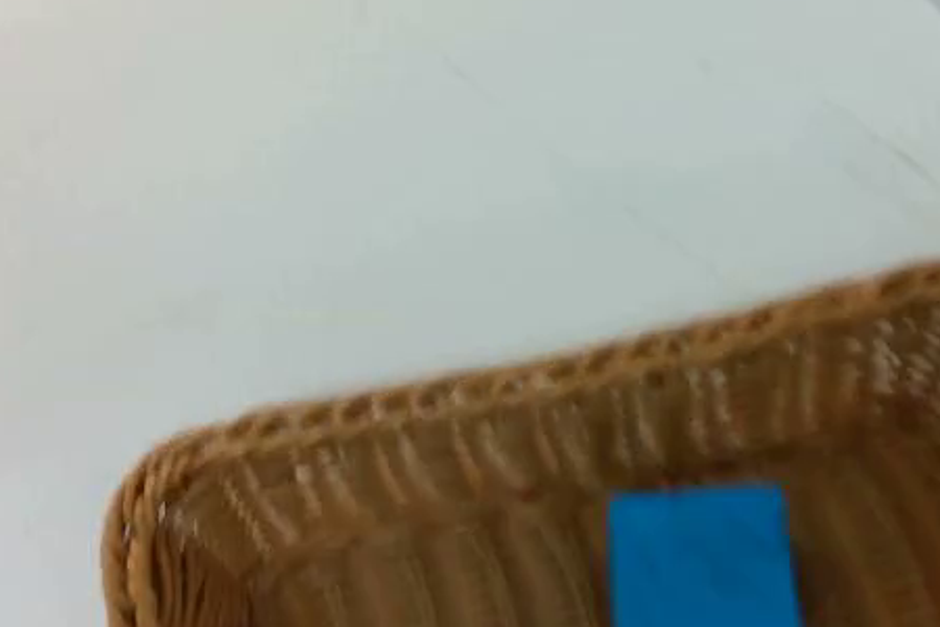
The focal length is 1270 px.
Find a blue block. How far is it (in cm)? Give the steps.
Pixel: (707, 619)
Endpoints: (612, 598), (793, 584)
Span in the image = √((793 - 612)² + (598 - 584)²) = 182 px
Actual span ≈ 5.1 cm
Depth = focal length · actual span / span in the image = 1270 · 5.1 / 182 = 35.6 cm
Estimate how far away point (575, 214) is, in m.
0.473
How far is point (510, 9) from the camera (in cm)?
50.4
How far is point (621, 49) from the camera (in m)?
0.497
